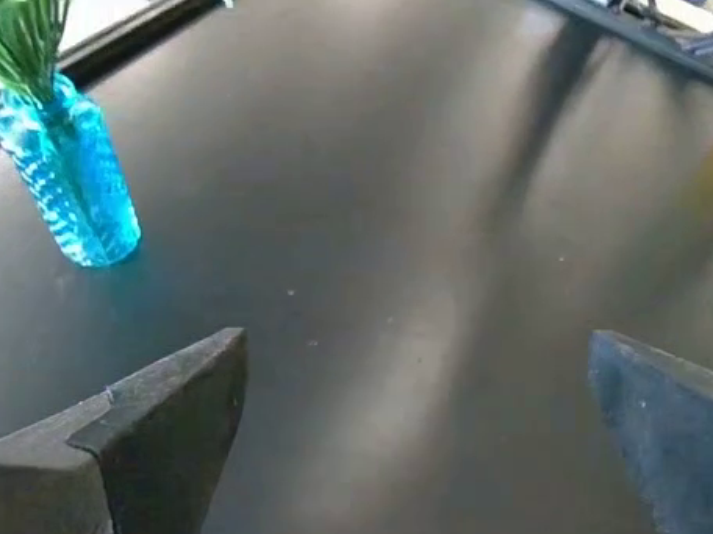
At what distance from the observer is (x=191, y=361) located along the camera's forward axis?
86 mm

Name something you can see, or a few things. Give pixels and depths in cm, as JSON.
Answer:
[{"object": "blue vase", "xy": [72, 169], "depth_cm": 30.0}]

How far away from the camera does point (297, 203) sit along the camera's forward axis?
42.8 cm

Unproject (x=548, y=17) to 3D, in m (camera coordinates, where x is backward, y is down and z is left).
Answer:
(-0.658, -0.331, -0.254)

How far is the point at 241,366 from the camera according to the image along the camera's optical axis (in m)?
0.102

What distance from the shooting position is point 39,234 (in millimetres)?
376

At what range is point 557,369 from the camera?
15.05 inches

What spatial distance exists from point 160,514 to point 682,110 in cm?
71.5

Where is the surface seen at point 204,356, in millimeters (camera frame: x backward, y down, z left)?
(-88, 16, 26)

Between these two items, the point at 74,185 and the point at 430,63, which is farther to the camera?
the point at 430,63

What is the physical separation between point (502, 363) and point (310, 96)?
31.3 cm

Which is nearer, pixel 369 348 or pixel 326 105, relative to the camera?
pixel 369 348

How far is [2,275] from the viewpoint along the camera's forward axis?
35.6 cm

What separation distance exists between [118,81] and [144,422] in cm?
48.3

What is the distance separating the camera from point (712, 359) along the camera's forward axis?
1.342 feet

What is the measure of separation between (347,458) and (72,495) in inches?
11.40

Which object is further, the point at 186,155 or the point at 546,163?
the point at 546,163

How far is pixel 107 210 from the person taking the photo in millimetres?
336
